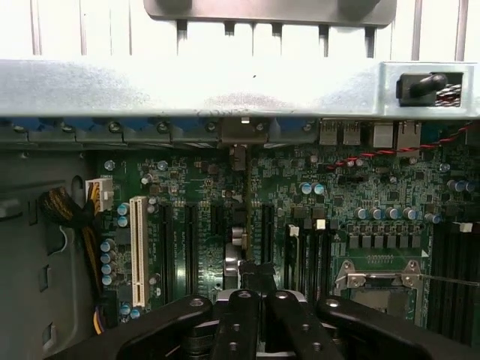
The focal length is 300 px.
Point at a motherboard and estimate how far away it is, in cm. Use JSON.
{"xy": [343, 229], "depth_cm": 24.3}
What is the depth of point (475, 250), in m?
0.244
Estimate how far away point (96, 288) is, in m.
0.235
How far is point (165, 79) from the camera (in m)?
0.083
